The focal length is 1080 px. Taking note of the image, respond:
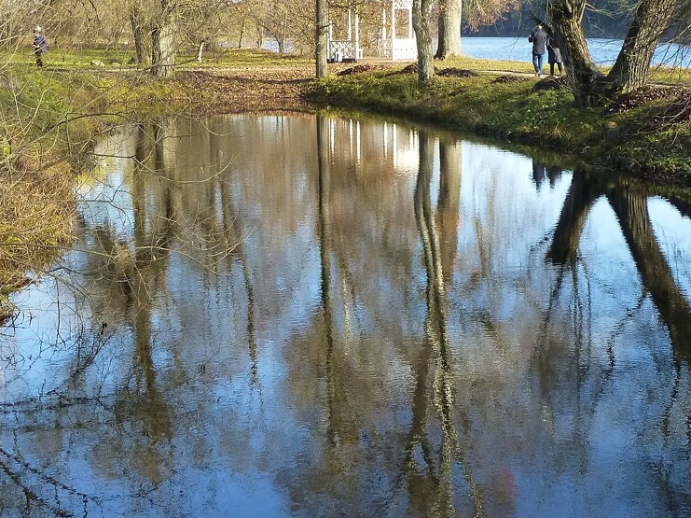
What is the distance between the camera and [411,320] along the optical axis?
1104 centimetres

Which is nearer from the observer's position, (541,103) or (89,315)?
(89,315)

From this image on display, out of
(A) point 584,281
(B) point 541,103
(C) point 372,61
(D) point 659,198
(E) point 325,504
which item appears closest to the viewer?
(E) point 325,504

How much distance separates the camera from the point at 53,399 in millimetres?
9103

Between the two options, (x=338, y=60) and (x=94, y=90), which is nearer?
(x=94, y=90)

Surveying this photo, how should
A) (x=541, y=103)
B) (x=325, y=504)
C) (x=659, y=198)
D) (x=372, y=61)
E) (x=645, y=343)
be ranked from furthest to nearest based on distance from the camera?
(x=372, y=61)
(x=541, y=103)
(x=659, y=198)
(x=645, y=343)
(x=325, y=504)

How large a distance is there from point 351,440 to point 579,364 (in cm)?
269

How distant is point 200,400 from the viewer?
29.3 ft

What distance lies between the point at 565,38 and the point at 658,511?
19.4m

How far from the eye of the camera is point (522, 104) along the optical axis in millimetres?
26935

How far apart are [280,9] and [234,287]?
3865 cm

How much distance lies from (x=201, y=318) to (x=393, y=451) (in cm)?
403

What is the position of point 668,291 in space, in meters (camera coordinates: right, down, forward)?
(3.60, 0.36, 11.93)

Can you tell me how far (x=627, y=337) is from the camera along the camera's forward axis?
34.0ft

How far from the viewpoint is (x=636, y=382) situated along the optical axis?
911 cm

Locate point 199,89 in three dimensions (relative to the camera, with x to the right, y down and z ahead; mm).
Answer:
(-3605, -4186, 27100)

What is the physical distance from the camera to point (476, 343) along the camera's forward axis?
33.7 feet

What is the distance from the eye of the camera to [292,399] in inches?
350

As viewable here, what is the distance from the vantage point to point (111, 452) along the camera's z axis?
7.99 m

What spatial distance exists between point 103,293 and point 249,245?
2.53 meters

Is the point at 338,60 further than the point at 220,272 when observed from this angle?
Yes

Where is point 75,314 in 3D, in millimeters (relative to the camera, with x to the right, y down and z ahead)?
(-2897, 593, 11793)

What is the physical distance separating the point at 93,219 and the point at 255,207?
2494 millimetres
